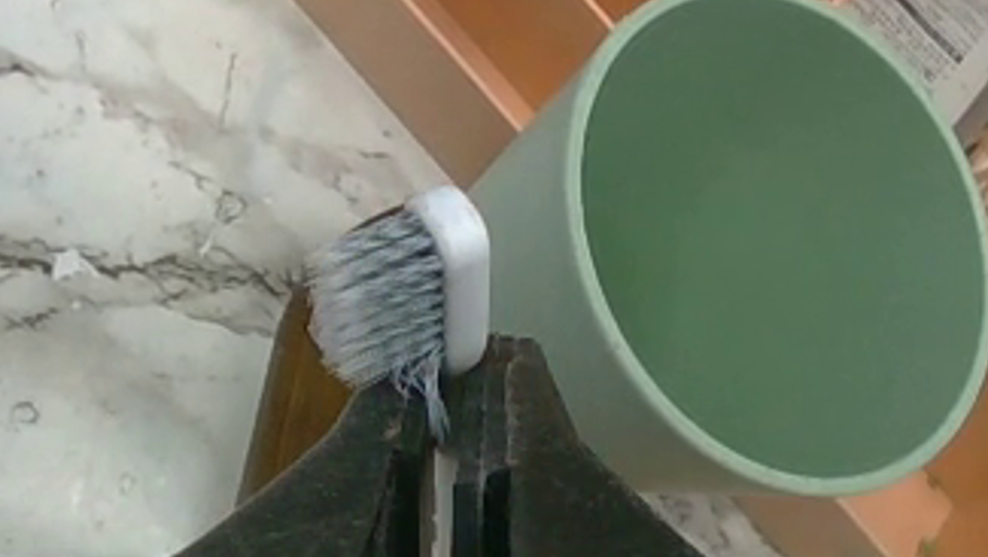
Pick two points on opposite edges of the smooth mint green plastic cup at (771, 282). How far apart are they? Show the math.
Physical size ≈ 8.3 cm
Edges: (572, 83), (938, 449)
Size in the image = sqrt((938 - 572)^2 + (449 - 83)^2) = 518 px
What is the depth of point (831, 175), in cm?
23.4
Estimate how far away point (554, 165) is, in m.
0.182
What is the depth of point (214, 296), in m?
0.304
